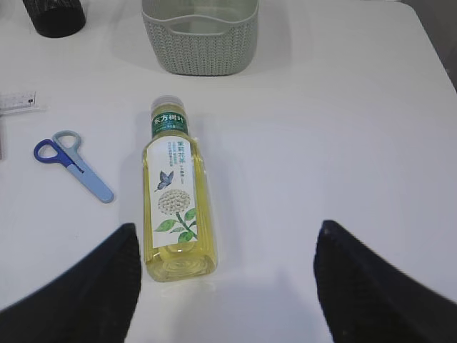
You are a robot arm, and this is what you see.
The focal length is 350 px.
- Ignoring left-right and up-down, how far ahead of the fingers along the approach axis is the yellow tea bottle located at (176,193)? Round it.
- Estimated 0.18 m.
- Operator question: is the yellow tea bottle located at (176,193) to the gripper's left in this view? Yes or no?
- Yes.
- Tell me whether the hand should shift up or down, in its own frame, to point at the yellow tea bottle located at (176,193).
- Move down.
